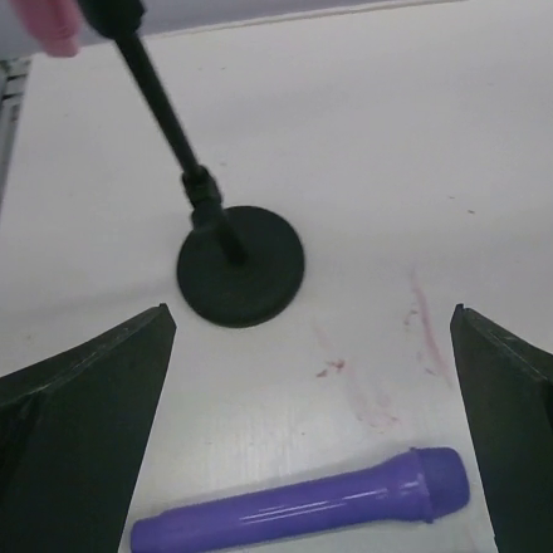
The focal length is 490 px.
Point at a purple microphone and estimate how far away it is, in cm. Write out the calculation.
Location: (420, 484)
Edge pixels: (135, 523), (467, 479)
Size in pixels = sqrt((467 - 135)**2 + (523 - 479)**2) = 335 px
Actual size ~ 23.1 cm
Distance = focal length * actual size / size in pixels = 490 * 23.1 / 335 = 33.8 cm
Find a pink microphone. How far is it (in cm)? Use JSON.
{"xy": [50, 18], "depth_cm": 23.4}
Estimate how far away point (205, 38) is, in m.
0.58
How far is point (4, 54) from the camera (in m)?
0.60
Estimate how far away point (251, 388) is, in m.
0.40
